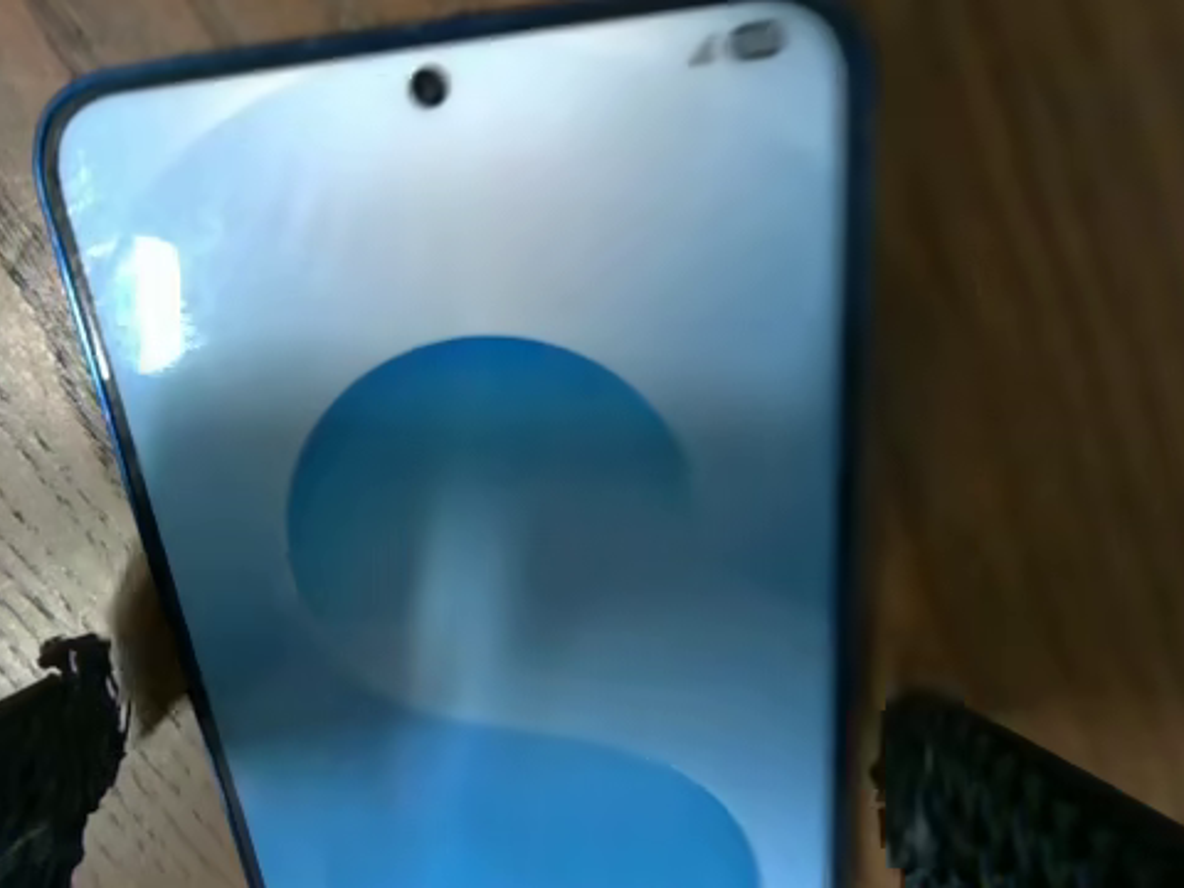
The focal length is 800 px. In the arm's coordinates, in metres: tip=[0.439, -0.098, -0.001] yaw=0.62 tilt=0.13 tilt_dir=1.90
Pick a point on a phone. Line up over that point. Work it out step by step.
Phone: pixel (460, 247)
Going straight down, the gripper lands at: (488, 714)
Error right in the picture ≈ -0.004 m
Error up in the picture ≈ 0.055 m
Picture right, in the arm's axes = (cos(yaw), sin(yaw)) = (cos(0.62), sin(0.62)) = (0.814, 0.581)
Picture up, in the arm's axes = (-sin(yaw), cos(yaw)) = (-0.581, 0.814)
Move = error right × picture right + error up × picture up = -0.004 × (0.814, 0.581) + 0.055 × (-0.581, 0.814) = (-0.035, 0.042) m
New position = tip + move = (0.439, -0.098) + (-0.035, 0.042) = (0.404, -0.056) m
Length of the move = √((-0.035)² + 0.042²) = 0.055 m
Already lined up (within 0.02 m)? 0.055 ≥ 0.02, so no
